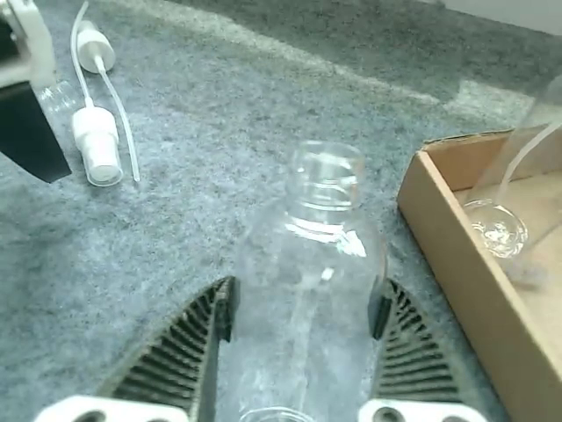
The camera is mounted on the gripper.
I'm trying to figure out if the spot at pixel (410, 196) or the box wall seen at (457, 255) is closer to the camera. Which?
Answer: The box wall seen at (457, 255)
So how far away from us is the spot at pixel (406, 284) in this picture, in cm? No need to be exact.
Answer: 20 cm
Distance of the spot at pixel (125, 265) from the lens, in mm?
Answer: 189 mm
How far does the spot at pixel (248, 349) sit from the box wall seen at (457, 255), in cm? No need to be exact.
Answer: 10 cm
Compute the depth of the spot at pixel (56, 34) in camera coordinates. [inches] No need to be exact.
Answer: 11 in
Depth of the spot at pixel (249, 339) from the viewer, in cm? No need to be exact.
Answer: 13 cm
